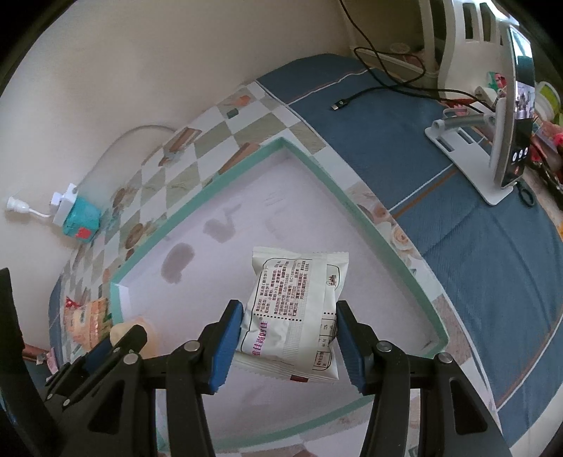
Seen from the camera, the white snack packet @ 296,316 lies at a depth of 0.106 m.
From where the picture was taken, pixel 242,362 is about 0.105 m away.
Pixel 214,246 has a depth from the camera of 0.215 m.
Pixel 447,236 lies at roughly 0.145 m from the camera.
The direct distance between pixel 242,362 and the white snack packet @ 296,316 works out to 0.040 m.
